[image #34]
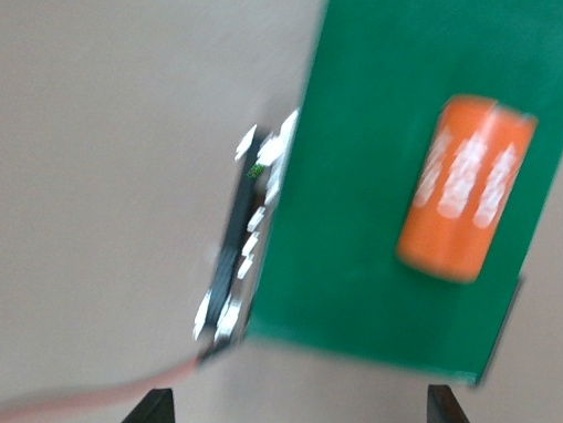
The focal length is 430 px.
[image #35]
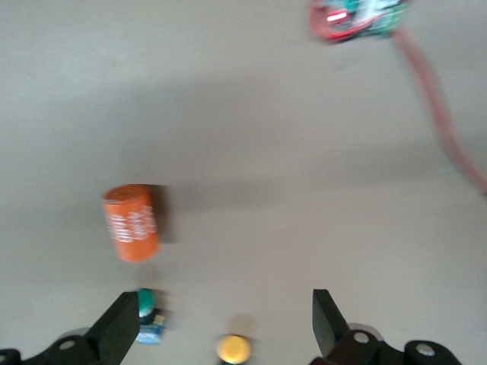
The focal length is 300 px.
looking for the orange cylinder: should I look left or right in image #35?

Left

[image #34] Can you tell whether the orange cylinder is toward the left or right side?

Right

